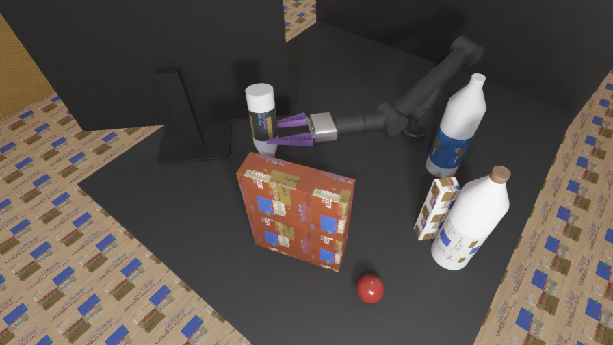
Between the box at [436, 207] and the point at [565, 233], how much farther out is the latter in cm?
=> 83.4 cm
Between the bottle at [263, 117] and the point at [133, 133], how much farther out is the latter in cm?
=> 131.4 cm
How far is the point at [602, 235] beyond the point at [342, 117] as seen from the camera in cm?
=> 76.2 cm
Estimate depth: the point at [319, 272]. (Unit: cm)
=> 83.1 cm
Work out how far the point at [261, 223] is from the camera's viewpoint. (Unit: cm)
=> 78.2 cm
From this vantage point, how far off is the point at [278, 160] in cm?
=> 68.0 cm
